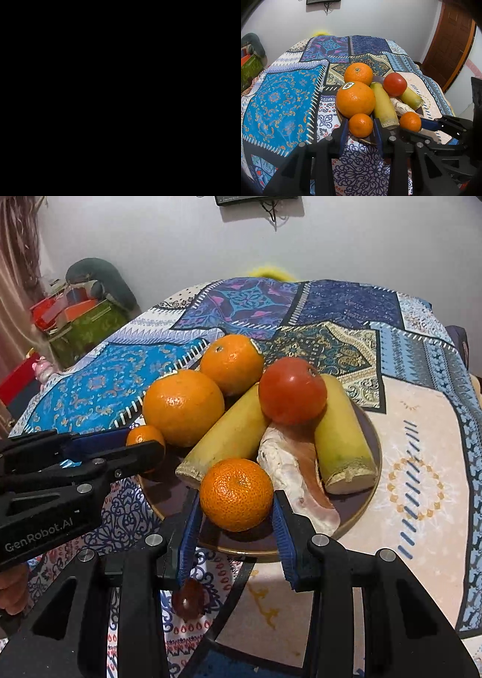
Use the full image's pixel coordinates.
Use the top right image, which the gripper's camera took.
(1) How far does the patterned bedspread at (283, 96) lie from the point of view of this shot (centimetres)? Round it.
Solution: The camera is 16 cm from the patterned bedspread at (283, 96).
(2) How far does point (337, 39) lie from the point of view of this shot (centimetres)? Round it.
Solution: The camera is 41 cm from point (337, 39).
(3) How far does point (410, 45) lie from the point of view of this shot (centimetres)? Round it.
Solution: The camera is 138 cm from point (410, 45).
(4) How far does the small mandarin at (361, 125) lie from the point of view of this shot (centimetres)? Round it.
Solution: The camera is 11 cm from the small mandarin at (361, 125).
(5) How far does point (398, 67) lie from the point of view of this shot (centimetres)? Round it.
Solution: The camera is 35 cm from point (398, 67).
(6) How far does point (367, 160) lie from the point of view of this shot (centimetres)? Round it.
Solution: The camera is 13 cm from point (367, 160).
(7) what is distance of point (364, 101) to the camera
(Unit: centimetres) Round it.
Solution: Estimated at 14 cm.
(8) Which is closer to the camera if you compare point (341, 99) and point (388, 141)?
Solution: Point (388, 141) is closer.
